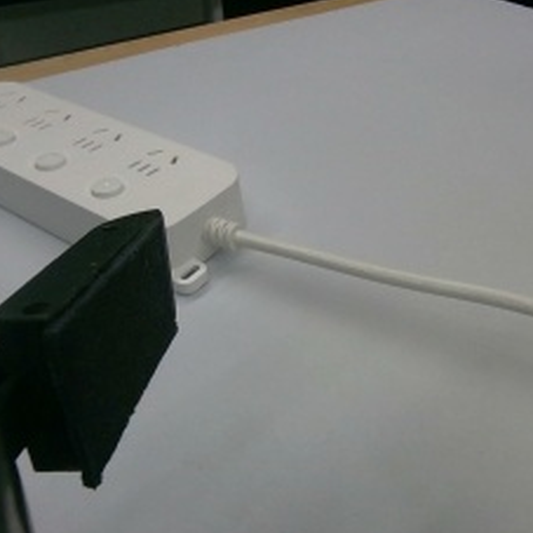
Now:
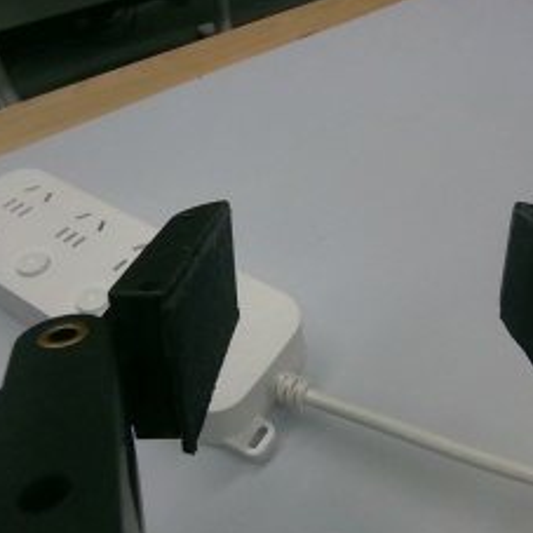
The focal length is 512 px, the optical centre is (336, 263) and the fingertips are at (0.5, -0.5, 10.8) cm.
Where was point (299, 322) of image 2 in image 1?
[235, 179]
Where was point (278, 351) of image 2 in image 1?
[210, 198]
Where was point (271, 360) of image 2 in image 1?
[201, 204]
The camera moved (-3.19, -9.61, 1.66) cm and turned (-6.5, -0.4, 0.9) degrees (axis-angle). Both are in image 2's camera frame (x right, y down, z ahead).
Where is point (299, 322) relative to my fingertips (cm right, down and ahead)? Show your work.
In image 1: (235, 179)
Lens distortion: small
Corrected for the turn = (235, 179) rotated by (6.5, 0.4, -0.9) degrees = (234, 120)
Parallax in y = 120 − 322 = -202 px
Pixels from centre = 120 − 263 = -143 px
Depth = (focal length × move down − pixels from centre × move ahead) / parallax = (512 × (-9.61) − (-143) × 1.66) / (-202) = (-4920.32 − (-237.38)) / (-202) = -4682.94 / (-202) = 23.2 cm
Right of the camera = (x − centre x) × depth / focal length = (299 − 336) × 23.2 / 512 = -1.7 cm
Down from the camera = (y − centre y) × depth / focal length = (322 − 263) × 23.2 / 512 = 2.7 cm
Offset = (right, down, depth) − fingertips = (-1.7, 2.7, 23.2) − (0.5, -0.5, 10.8) = (-2.2, 3.2, 12.4) cm
Is that point where the fingertips would close? no
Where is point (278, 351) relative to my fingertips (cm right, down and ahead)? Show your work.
In image 1: (210, 198)
Lens distortion: small
Corrected for the turn = (210, 198) rotated by (6.5, 0.4, -0.9) degrees = (210, 140)
Parallax in y = 140 − 351 = -211 px
Pixels from centre = 140 − 263 = -123 px
Depth = (focal length × move down − pixels from centre × move ahead) / parallax = (512 × (-9.61) − (-123) × 1.66) / (-211) = (-4920.32 − (-204.18)) / (-211) = -4716.14 / (-211) = 22.4 cm
Right of the camera = (x − centre x) × depth / focal length = (278 − 336) × 22.4 / 512 = -2.5 cm
Down from the camera = (y − centre y) × depth / focal length = (351 − 263) × 22.4 / 512 = 3.8 cm
Offset = (right, down, depth) − fingertips = (-2.5, 3.8, 22.4) − (0.5, -0.5, 10.8) = (-3.0, 4.3, 11.6) cm
Is that point where the fingertips would close? no
